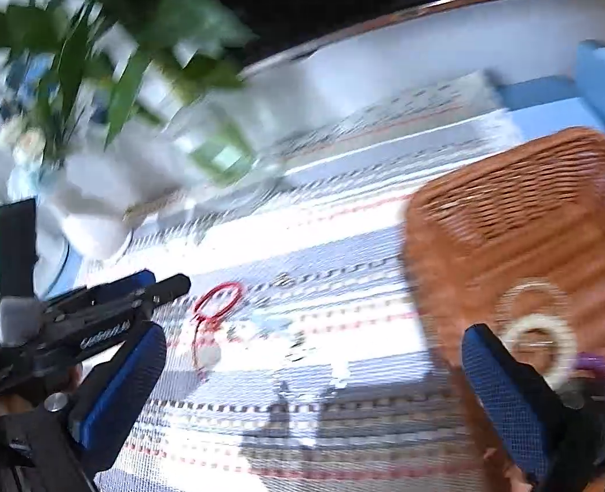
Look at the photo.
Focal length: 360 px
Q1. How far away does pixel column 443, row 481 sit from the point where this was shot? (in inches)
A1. Around 7.4 in.

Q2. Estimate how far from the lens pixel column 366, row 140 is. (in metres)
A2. Around 0.418 m.

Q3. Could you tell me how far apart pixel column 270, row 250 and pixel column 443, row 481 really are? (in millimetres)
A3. Around 282 mm.

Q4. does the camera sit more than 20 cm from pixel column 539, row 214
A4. Yes.

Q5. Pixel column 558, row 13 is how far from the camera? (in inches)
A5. Around 10.6 in.

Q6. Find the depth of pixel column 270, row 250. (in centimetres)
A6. Around 38.6 cm.

